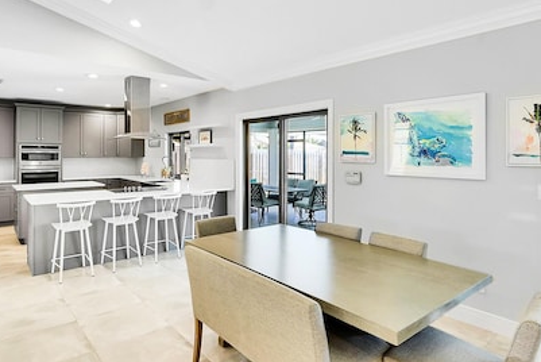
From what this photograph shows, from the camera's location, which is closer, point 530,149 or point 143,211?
point 530,149

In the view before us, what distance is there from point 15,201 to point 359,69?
5.94m

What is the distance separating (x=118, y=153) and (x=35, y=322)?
5588 millimetres

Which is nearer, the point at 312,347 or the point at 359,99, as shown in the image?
the point at 312,347

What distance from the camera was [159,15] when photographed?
3.50m

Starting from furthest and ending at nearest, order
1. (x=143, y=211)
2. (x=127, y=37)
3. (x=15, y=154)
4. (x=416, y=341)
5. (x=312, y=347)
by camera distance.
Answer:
(x=15, y=154)
(x=143, y=211)
(x=127, y=37)
(x=416, y=341)
(x=312, y=347)

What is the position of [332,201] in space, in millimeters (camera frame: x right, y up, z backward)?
(688, -216, -4063)

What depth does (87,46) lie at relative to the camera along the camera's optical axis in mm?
3977

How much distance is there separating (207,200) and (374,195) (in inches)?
110

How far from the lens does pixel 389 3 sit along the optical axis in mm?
2809

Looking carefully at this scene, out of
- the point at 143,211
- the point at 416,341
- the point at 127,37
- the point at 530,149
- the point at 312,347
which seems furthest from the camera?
the point at 143,211

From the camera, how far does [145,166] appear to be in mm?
7171

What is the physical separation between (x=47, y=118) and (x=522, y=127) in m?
7.63

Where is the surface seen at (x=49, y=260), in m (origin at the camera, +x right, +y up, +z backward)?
(-2.65, -0.93, -4.13)

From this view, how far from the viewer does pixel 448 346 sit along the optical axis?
1.82 meters

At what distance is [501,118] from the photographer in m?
2.82

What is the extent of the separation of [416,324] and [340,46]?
9.51 ft

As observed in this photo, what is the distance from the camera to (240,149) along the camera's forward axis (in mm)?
5418

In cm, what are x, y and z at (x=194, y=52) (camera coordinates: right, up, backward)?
(-96, 164, -428)

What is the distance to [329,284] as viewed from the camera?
6.12 feet

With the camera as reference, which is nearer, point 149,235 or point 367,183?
point 367,183

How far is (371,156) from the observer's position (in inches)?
142

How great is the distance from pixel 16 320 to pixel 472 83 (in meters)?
4.29
